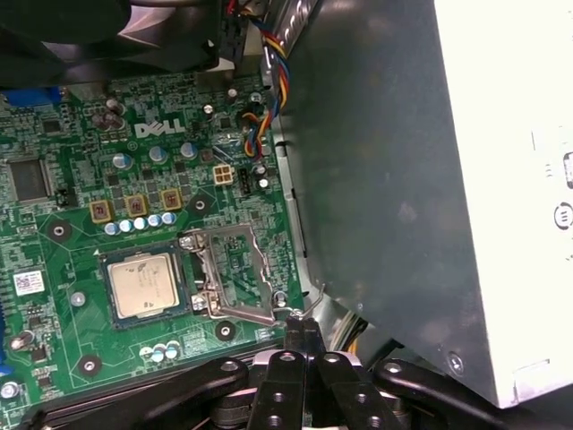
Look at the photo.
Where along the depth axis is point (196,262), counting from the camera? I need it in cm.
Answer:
20.1 cm
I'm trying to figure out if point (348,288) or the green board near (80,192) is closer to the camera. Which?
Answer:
point (348,288)
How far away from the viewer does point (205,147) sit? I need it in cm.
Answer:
20.3 cm
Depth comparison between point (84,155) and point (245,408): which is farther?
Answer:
point (84,155)
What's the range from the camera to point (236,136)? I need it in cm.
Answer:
20.7 cm
